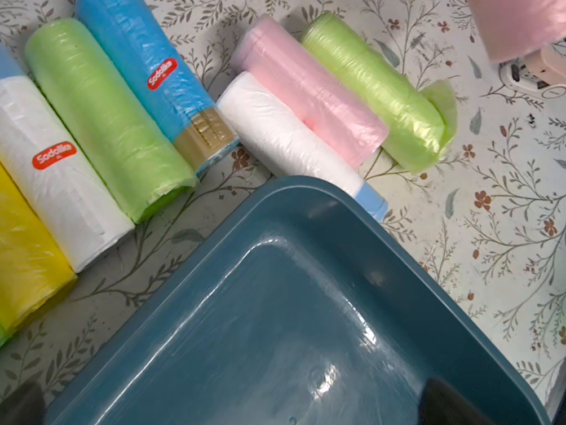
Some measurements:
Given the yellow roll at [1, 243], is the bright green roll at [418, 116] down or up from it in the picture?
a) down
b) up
b) up

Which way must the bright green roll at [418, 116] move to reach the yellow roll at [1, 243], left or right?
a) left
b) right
a) left

